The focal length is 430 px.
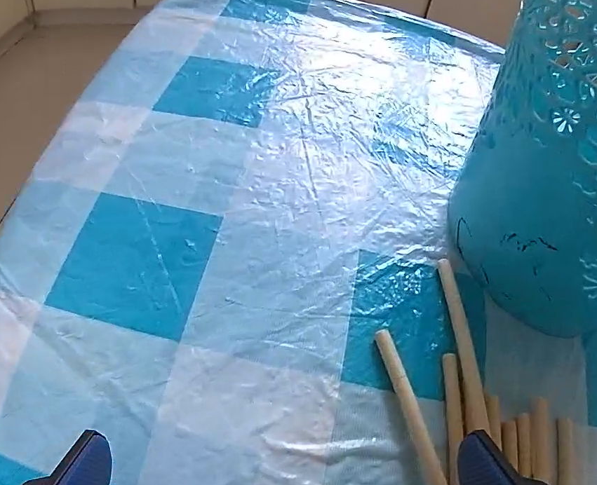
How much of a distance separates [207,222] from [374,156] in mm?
87

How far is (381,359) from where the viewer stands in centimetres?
14.4

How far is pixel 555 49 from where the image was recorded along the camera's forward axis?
10.2 centimetres

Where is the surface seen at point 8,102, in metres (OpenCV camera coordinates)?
(-0.700, -0.379, 0.851)

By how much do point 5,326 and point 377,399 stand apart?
0.14 m

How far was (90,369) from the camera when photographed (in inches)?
4.99

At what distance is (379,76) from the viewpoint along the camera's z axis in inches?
9.64

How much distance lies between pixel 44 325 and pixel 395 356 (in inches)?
4.91

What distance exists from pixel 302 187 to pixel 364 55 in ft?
0.42

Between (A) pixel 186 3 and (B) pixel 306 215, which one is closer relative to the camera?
(B) pixel 306 215

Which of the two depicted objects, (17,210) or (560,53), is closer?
(560,53)

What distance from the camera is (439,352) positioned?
0.15m

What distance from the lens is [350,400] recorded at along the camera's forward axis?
13.4cm

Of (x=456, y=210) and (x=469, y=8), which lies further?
(x=469, y=8)

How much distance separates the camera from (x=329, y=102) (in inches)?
8.74

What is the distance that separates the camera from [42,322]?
133mm

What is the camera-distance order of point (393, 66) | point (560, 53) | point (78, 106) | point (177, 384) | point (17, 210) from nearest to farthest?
point (560, 53) → point (177, 384) → point (17, 210) → point (78, 106) → point (393, 66)

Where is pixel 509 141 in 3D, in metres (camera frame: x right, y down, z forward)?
(0.072, -0.037, 0.134)

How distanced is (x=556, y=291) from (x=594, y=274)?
1.9cm

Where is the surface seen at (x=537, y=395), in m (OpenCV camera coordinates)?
(0.095, 0.056, 0.142)

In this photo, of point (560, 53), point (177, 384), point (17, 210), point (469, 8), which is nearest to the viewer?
point (560, 53)

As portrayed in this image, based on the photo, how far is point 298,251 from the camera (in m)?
0.17

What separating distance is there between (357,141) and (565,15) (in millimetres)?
125
